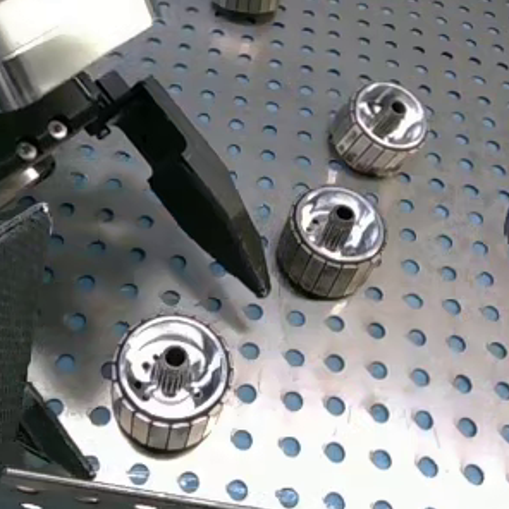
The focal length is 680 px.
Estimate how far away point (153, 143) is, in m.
0.208
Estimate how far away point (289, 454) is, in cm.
20.7
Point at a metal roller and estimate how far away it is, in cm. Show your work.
Location: (332, 238)
Endpoints: (307, 292), (356, 194)
Span in the image = √((356 − 307)² + (292 − 194)²) = 110 px
True span ≈ 3.9 cm
Distance from the camera = focal length × true span / span in the image = 680 × 3.9 / 110 = 24.1 cm
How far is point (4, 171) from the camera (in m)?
0.165
